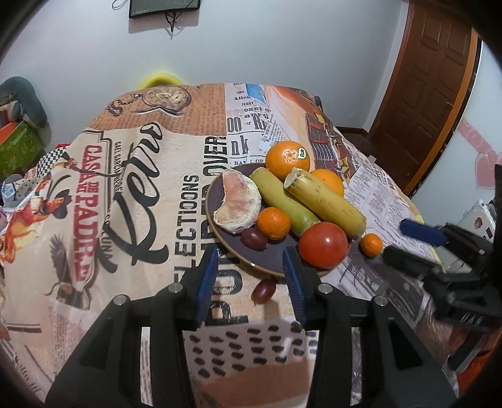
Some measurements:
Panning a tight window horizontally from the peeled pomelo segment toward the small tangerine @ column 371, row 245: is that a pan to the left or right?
right
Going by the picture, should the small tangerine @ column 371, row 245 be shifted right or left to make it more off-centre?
right
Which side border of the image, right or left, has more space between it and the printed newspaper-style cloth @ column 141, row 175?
right
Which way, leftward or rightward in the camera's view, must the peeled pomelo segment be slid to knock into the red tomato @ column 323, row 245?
rightward
